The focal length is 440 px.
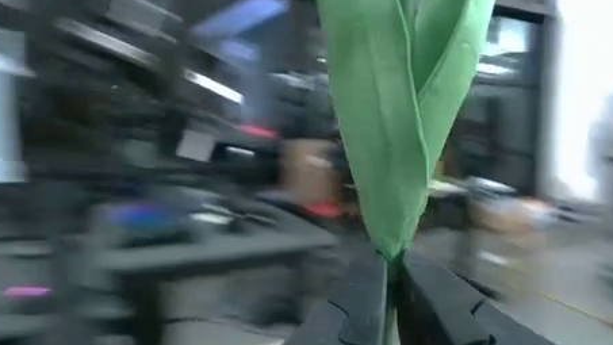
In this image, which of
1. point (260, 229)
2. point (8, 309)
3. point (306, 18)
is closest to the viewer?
point (8, 309)

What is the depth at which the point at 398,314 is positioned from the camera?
0.293 ft

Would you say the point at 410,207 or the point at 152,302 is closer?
the point at 410,207

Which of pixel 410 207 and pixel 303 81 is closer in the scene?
pixel 410 207

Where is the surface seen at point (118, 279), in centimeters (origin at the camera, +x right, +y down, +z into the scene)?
(-33.1, 19.1, 81.4)

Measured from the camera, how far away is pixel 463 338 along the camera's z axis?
59mm

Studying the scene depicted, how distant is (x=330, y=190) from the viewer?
7.939 ft

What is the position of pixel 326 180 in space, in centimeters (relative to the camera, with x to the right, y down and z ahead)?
(11.8, 4.6, 241.4)

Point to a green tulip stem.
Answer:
(394, 276)

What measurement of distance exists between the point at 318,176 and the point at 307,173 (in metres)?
0.061

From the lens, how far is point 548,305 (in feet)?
9.091

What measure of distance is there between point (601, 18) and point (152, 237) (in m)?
4.510

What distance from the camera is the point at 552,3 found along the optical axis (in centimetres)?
435.5

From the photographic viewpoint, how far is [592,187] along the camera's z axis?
13.576 ft

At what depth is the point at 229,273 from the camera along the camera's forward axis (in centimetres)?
90.8

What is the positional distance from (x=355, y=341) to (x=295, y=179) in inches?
93.44

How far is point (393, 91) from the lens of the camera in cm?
10.2

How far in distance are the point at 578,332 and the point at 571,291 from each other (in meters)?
0.653
